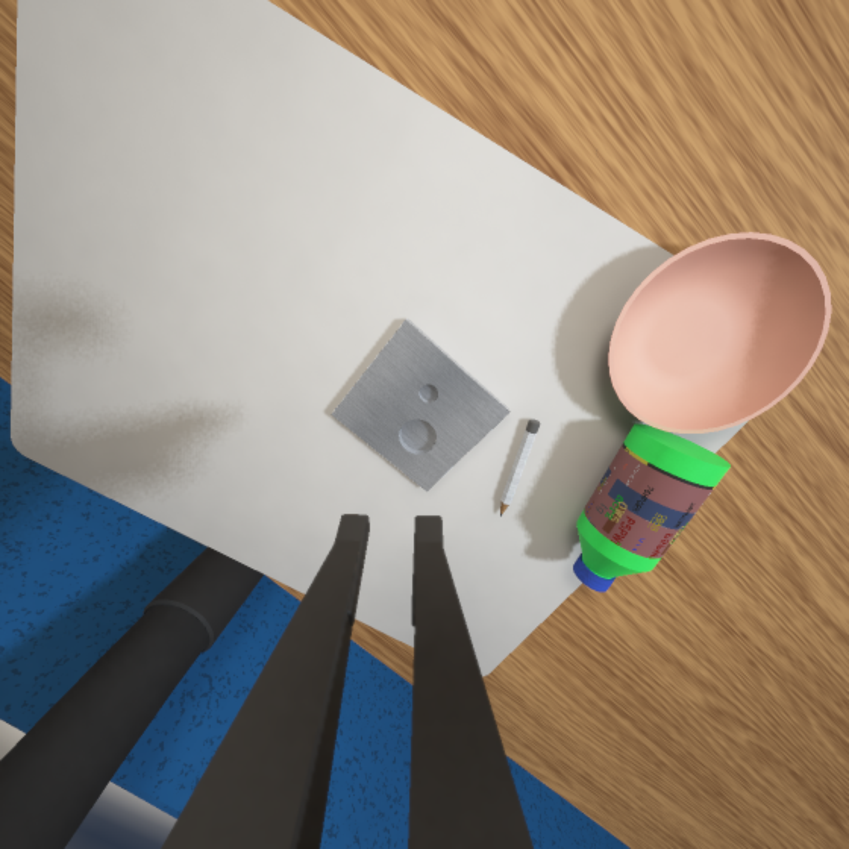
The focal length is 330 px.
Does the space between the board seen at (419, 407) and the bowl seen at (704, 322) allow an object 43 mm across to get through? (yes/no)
yes

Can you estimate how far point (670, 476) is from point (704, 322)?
roughly 111 mm

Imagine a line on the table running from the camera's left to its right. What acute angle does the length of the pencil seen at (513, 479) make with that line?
roughly 78°

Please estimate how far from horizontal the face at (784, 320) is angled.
roughly 44°

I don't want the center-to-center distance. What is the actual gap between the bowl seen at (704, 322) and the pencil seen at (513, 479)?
roughly 58 mm

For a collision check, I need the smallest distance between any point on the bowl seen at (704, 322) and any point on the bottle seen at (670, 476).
roughly 5 mm

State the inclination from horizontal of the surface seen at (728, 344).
roughly 1°

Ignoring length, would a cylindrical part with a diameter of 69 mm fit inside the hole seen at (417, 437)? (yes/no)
no

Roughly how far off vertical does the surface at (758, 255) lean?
roughly 36°

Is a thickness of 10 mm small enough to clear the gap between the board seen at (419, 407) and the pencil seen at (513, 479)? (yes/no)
yes

